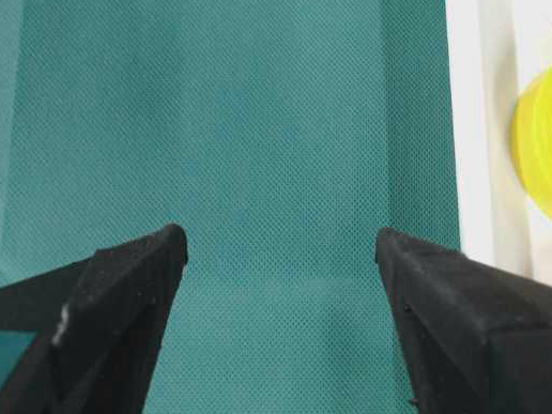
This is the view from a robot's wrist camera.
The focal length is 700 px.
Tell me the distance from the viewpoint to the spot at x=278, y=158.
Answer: around 25.0 centimeters
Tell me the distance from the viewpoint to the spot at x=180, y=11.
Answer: around 25.4 centimeters
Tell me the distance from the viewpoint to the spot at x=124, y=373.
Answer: around 12.4 centimeters
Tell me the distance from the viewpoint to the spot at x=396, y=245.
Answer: around 13.7 centimeters
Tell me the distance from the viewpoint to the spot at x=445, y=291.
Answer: around 10.7 centimeters
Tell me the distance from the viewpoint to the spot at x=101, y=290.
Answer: around 10.6 centimeters
